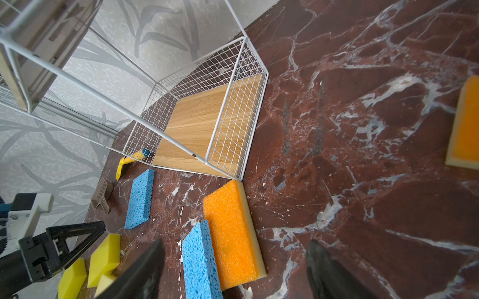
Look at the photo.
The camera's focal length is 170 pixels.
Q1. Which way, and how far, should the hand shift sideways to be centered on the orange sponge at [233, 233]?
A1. 0.1 inches right

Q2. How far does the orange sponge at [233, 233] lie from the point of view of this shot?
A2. 8.6 inches

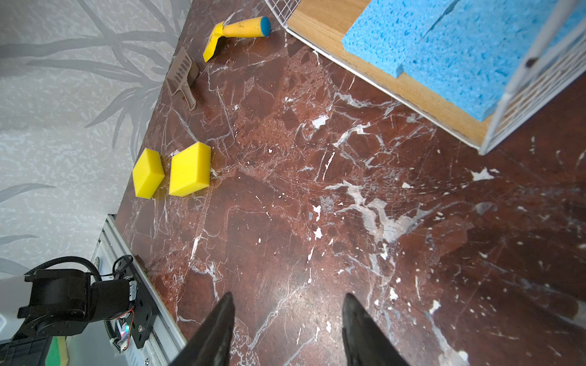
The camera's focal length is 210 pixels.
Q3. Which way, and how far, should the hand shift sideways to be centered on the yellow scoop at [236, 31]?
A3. 3.2 inches left

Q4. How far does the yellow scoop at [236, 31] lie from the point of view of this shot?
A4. 14.3 inches

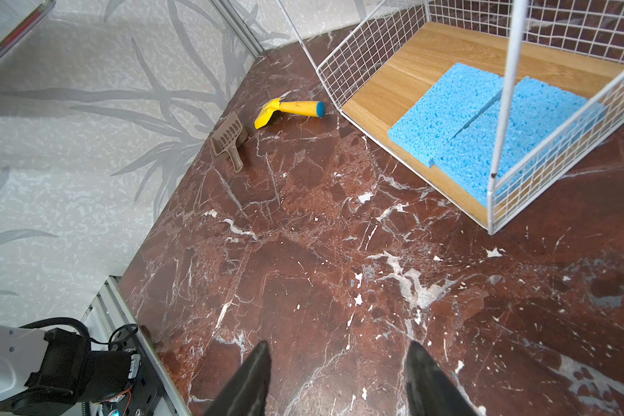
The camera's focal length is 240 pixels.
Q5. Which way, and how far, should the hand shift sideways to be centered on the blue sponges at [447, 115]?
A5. 5.3 inches right

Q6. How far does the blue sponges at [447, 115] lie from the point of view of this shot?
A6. 11.2 inches

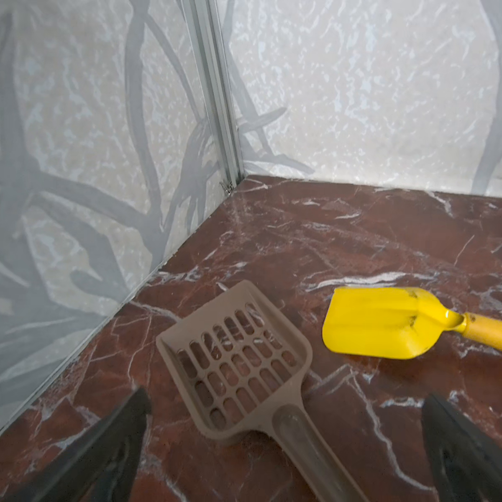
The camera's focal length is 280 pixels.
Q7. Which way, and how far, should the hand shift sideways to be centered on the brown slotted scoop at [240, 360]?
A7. 1.3 inches left

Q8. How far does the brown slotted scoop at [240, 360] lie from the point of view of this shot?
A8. 8.9 inches

